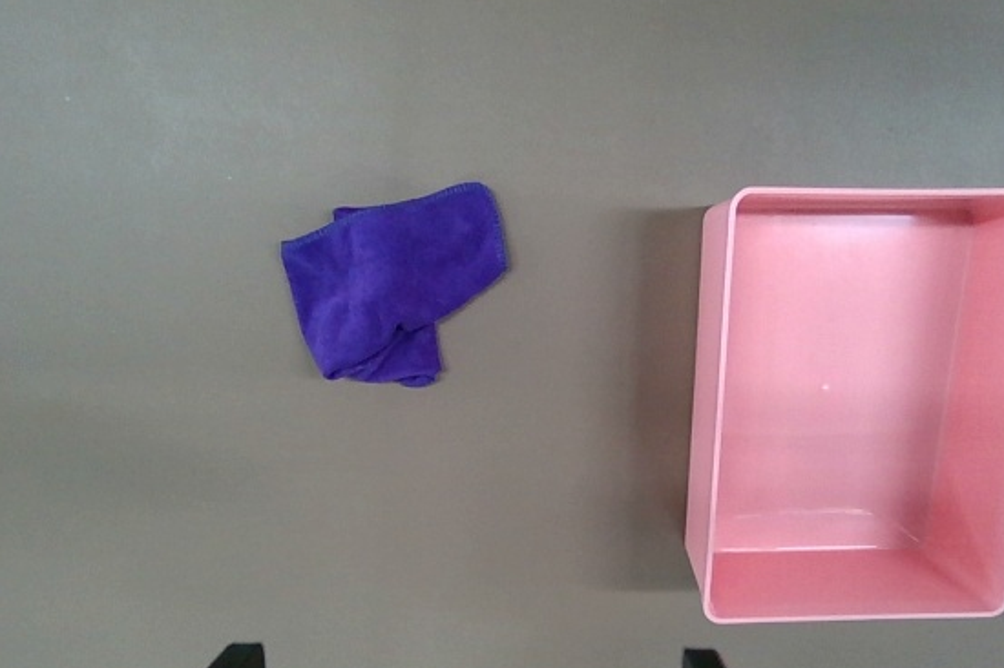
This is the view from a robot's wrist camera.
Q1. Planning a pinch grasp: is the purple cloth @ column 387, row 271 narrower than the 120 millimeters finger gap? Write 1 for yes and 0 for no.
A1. 0

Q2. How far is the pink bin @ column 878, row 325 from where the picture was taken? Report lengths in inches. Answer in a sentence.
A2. The estimated depth of the pink bin @ column 878, row 325 from the camera is 23.1 inches.

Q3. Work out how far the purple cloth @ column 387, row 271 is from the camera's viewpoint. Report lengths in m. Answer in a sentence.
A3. From where the picture was taken, the purple cloth @ column 387, row 271 is about 0.546 meters away.

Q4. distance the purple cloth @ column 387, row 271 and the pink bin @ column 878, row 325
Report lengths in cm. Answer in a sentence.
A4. The distance from the purple cloth @ column 387, row 271 to the pink bin @ column 878, row 325 is 40.5 centimeters.

